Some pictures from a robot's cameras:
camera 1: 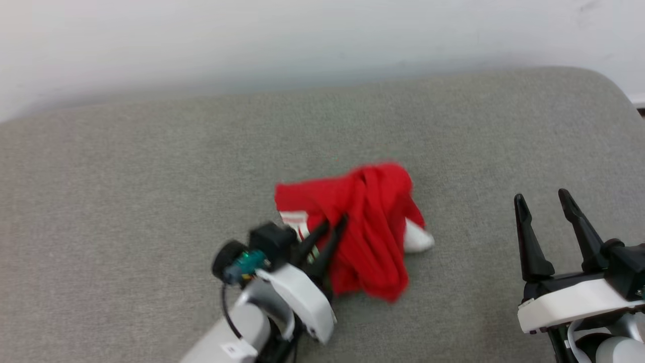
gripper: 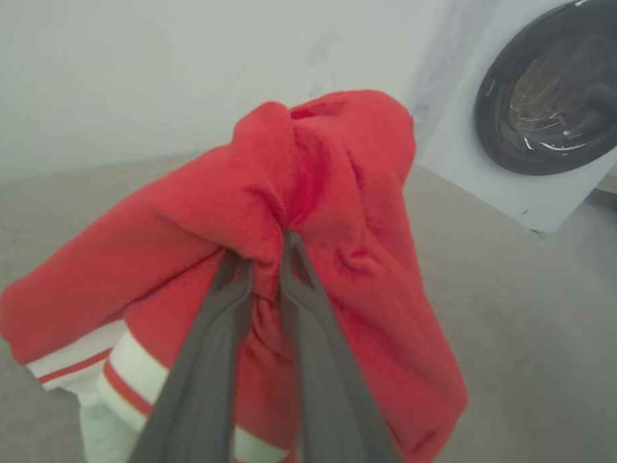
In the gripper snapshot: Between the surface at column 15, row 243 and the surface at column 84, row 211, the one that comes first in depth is the surface at column 15, row 243.
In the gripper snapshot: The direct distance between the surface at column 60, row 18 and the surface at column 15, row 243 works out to 11.5in.
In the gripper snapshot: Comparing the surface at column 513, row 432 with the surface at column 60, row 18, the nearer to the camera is the surface at column 513, row 432.
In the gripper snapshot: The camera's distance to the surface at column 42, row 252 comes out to 9.4in.
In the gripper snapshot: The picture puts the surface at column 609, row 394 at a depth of 11.9in.
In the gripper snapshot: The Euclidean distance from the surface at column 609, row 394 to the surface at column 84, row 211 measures 19.9in.
